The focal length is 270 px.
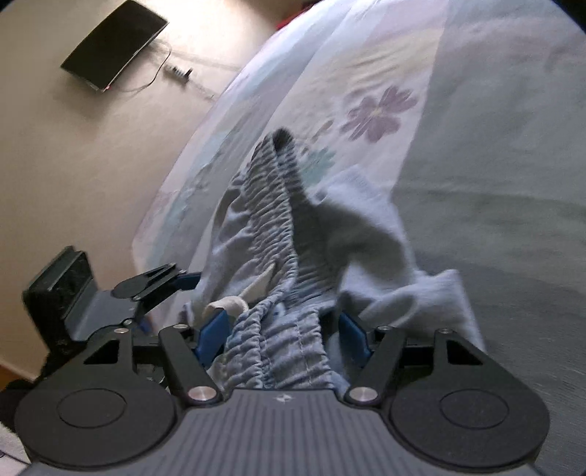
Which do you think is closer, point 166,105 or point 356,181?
point 356,181

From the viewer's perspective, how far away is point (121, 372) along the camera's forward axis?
0.187ft

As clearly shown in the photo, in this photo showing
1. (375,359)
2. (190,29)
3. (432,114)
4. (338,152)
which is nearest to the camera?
(375,359)

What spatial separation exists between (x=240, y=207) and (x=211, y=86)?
6.658 feet

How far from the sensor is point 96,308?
0.668 feet

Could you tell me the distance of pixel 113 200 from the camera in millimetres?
1497

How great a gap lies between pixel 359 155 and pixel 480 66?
186mm

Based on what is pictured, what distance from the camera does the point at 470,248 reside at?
15.2 cm

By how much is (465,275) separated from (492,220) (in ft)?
0.144

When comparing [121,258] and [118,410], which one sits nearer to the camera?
[118,410]

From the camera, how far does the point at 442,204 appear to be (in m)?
0.181

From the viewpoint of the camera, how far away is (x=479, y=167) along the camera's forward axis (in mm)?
165

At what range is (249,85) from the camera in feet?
2.709

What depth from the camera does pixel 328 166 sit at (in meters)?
0.308

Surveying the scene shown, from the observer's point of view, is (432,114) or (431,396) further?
(432,114)

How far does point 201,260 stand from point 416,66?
443 millimetres

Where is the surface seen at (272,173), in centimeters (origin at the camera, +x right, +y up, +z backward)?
(-1.1, 5.4, -18.1)

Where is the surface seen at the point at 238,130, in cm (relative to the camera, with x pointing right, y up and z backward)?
(-12.4, 30.4, -62.2)

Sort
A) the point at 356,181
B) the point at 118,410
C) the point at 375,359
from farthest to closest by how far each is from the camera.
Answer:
the point at 356,181 → the point at 375,359 → the point at 118,410

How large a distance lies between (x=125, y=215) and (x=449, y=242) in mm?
1848

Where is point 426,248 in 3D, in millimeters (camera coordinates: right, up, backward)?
(99, 2, -178)

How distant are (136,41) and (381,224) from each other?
2073mm

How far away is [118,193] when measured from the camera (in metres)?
1.508
